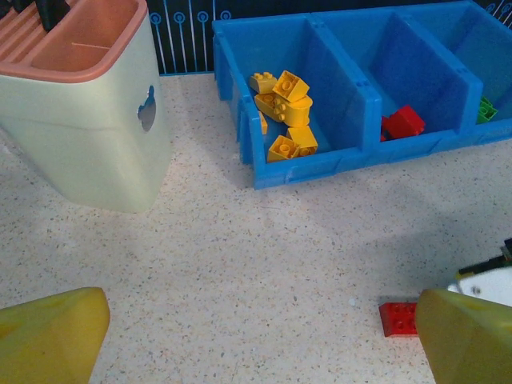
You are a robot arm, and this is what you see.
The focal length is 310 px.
So if the yellow lego at pixel (290, 87) were to go to where the blue tray at pixel (433, 58) is, what's that move in the camera's left/right, up/down and forward/back?
8.1 inches to the right, then 2.0 inches up, then 0.9 inches forward
Is the yellow lego at pixel (290, 87) narrower than a width of 4.2 inches? (Y/N)
Y
